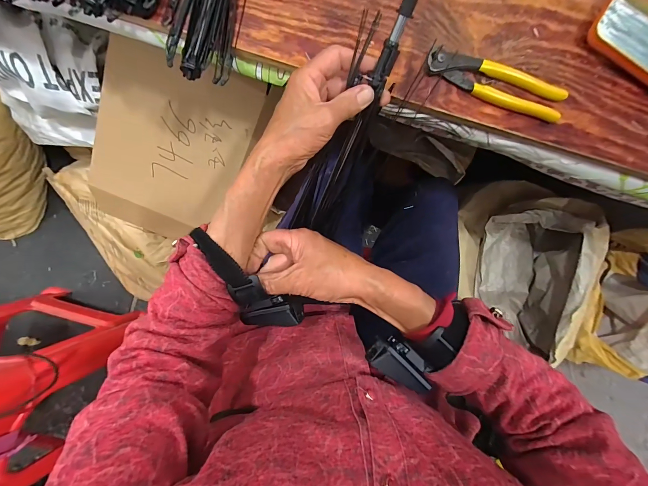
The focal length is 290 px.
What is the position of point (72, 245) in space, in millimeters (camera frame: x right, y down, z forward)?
(-861, 10, 987)

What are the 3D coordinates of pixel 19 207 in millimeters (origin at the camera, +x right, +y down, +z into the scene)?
(-933, -110, 886)

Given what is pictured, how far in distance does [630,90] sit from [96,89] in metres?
0.803

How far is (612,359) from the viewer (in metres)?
0.562

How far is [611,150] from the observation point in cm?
34.3

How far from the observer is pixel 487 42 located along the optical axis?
13.32 inches

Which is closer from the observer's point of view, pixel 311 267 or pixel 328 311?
pixel 311 267

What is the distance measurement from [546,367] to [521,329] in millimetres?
599

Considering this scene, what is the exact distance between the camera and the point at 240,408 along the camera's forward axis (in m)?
0.328

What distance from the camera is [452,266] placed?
0.500 metres

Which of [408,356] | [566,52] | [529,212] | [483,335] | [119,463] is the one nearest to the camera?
[119,463]

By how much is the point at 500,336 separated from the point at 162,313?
30.5 centimetres

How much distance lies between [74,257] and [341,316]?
106.1 centimetres

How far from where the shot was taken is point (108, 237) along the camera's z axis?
0.830 metres

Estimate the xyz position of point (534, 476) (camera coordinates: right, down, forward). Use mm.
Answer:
(166, 183, 227)

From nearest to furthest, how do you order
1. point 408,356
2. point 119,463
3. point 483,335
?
point 119,463 < point 483,335 < point 408,356

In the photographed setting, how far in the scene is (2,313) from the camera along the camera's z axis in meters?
0.776

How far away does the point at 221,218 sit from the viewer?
275 mm

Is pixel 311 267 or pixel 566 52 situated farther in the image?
pixel 566 52

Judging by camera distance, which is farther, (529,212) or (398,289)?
(529,212)

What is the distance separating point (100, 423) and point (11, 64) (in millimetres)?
644

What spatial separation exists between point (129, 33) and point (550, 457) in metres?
0.596

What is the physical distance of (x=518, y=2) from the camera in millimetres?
344
